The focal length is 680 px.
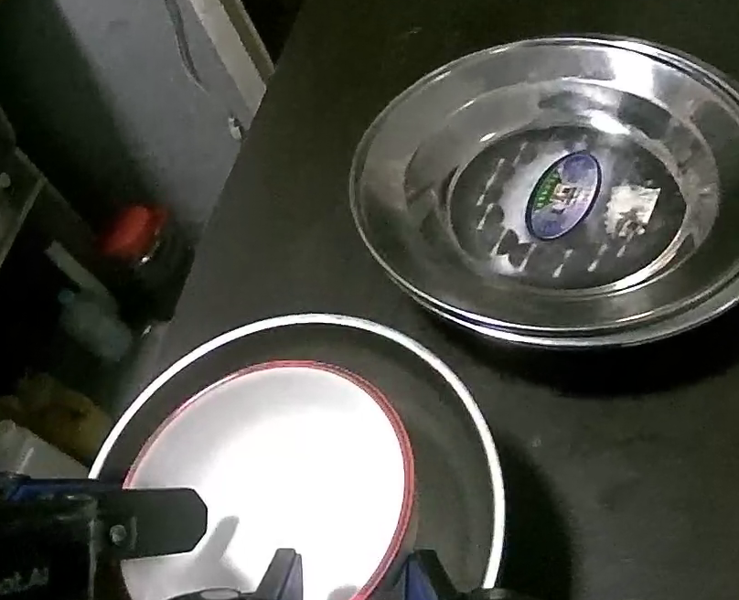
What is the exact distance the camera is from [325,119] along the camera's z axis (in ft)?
1.176

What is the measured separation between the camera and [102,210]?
134.8 centimetres

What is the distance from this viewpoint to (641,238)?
24.5cm

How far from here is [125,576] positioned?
0.167m

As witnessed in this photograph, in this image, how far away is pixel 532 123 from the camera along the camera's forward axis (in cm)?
28.8

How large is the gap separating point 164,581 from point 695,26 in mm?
367

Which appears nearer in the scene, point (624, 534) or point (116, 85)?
point (624, 534)

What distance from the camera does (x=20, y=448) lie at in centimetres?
100.2

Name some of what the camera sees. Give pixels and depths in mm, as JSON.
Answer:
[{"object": "unreadable blue oval sticker", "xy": [564, 196], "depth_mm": 267}, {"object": "metal pan", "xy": [460, 444], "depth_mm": 173}]

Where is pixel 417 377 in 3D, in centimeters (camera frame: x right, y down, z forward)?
(1.3, 2.1, 18.6)

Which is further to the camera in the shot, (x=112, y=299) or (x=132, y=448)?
(x=112, y=299)

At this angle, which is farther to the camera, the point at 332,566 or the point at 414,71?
the point at 414,71

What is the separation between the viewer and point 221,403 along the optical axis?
0.193m

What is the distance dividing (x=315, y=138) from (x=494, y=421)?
0.189m

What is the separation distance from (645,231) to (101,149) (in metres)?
1.233

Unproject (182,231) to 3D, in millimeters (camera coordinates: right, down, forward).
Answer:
(-410, -157, 1462)

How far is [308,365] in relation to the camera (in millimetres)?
188

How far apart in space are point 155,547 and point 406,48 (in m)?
0.310
